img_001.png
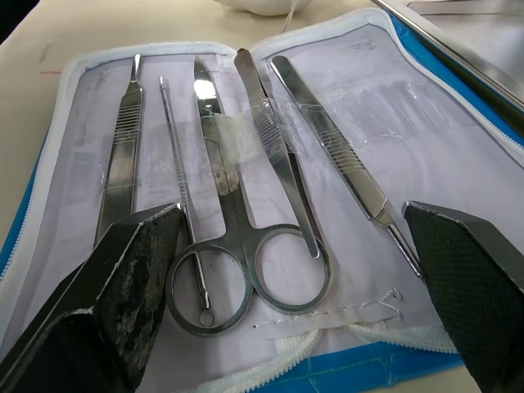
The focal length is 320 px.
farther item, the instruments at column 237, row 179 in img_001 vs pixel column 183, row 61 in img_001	pixel column 183, row 61 in img_001
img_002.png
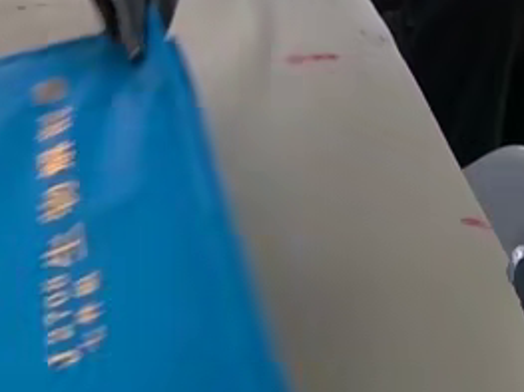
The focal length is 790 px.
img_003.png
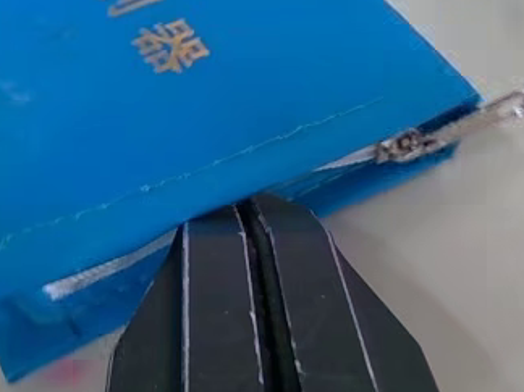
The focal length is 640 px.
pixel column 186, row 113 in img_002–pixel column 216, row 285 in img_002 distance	61 millimetres
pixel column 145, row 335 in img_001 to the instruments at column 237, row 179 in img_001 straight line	61 millimetres
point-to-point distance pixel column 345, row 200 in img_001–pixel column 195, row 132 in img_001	67 millimetres
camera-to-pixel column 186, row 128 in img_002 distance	218 millimetres
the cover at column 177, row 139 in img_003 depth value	96 millimetres
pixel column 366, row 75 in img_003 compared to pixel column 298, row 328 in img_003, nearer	pixel column 298, row 328 in img_003
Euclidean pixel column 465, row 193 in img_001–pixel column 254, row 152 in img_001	75 millimetres
